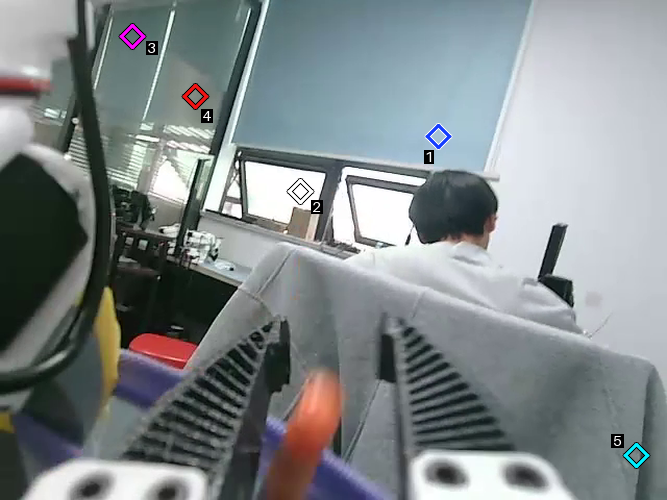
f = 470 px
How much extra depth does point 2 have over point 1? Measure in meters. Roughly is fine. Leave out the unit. 0.5
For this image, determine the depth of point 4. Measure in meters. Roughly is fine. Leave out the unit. 3.2
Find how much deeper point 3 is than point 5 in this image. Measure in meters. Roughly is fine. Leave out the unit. 2.6
